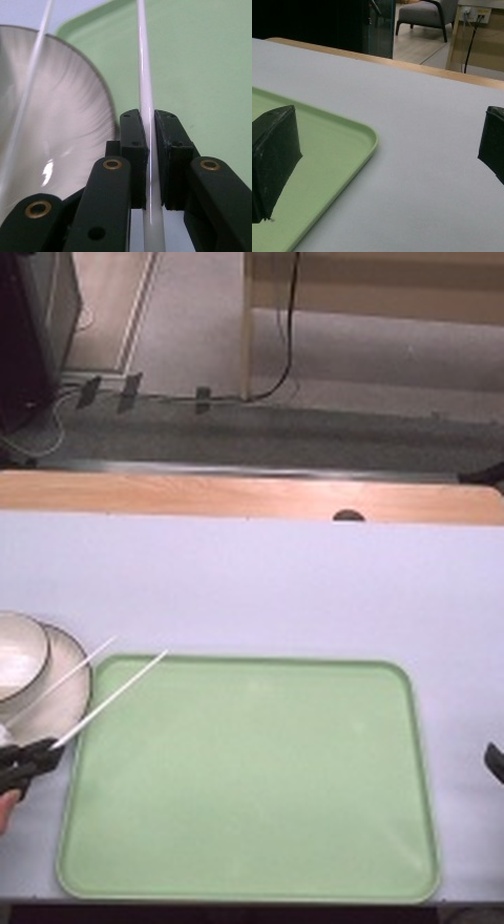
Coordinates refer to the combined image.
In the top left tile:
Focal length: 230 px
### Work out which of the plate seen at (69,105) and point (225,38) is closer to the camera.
plate seen at (69,105)

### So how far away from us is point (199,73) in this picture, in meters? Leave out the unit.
0.195

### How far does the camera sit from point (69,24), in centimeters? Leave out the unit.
20.5

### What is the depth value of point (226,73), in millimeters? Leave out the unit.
197

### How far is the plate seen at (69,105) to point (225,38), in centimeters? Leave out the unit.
16.0

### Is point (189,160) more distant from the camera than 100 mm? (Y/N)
N

